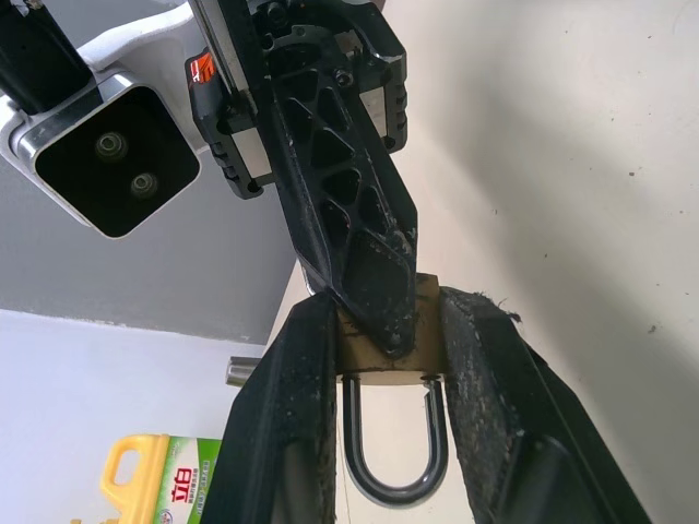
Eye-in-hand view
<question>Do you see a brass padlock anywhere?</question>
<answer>yes</answer>
